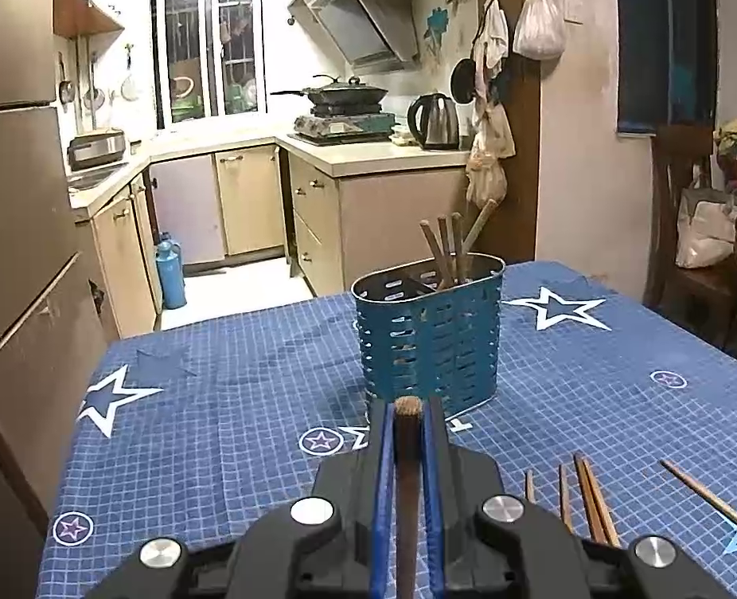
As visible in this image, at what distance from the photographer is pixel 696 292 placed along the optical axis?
152.0cm

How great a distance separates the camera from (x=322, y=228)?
6.227ft

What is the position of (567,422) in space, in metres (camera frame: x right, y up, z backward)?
(0.192, -0.121, -0.438)

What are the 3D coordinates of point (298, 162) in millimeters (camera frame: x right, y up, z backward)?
(-340, 648, -2246)

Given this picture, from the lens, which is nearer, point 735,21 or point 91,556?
point 91,556

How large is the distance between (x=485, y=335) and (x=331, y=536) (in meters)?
0.395

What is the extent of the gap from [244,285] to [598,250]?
1.902 meters

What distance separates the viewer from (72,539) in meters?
0.327

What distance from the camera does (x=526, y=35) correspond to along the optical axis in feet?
3.926

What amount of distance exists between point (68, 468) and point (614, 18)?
1.824 metres

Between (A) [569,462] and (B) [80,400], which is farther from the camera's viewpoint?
(B) [80,400]

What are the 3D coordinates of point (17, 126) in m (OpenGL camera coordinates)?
(-0.648, 0.310, -0.679)

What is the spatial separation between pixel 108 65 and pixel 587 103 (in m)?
2.864

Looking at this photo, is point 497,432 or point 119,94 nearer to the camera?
point 497,432

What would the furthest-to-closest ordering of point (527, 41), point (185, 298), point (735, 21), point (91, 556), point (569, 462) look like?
point (185, 298) → point (735, 21) → point (527, 41) → point (569, 462) → point (91, 556)

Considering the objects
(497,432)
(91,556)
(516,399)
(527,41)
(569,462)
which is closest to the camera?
(91,556)

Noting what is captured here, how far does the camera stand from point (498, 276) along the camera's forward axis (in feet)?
1.413

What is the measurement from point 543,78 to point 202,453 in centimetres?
137.0

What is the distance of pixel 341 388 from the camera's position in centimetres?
52.3

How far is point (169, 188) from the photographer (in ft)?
8.822

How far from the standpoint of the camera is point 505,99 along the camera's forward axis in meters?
1.415

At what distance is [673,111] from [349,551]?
7.212 feet

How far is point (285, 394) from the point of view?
52.2 cm
